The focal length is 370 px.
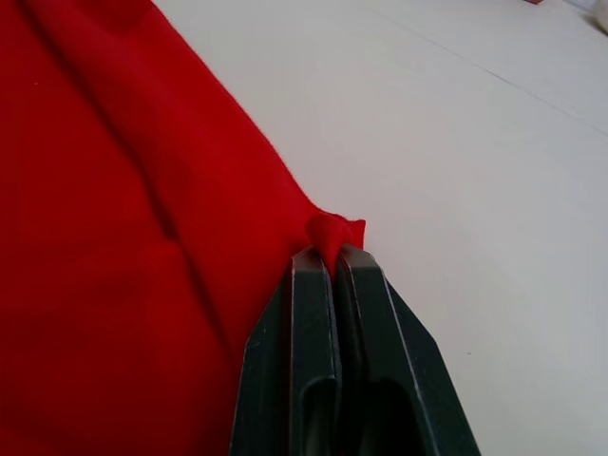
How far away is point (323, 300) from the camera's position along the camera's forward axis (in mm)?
67

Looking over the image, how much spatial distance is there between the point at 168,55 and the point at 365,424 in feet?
0.527

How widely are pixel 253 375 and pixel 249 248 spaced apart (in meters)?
0.047

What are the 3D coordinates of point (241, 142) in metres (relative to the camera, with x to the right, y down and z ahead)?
(-0.023, -0.029, 0.131)

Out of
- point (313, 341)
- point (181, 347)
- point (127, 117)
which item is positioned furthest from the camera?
point (127, 117)

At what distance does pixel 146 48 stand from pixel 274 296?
0.141m

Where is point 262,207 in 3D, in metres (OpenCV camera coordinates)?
(-0.013, -0.005, 0.111)

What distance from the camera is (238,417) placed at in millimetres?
53

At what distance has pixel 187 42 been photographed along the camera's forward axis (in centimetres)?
18.3

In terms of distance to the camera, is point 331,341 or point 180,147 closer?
point 331,341

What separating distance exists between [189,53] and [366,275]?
139 mm

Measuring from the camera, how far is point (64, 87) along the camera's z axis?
0.146 m

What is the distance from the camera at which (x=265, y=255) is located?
100 millimetres

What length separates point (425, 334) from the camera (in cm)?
6.3

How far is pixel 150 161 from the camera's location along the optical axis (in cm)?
11.9

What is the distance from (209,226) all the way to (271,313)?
0.146ft

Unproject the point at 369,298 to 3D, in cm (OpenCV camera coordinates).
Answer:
(1.1, 1.3, 6.6)

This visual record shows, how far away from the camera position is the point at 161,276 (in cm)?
9.7

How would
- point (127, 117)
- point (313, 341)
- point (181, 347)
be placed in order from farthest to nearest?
point (127, 117) → point (181, 347) → point (313, 341)

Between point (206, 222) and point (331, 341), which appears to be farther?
point (206, 222)

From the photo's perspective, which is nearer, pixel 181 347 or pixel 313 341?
pixel 313 341

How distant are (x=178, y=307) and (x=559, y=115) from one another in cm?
28.1

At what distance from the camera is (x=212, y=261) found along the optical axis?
9.9 cm
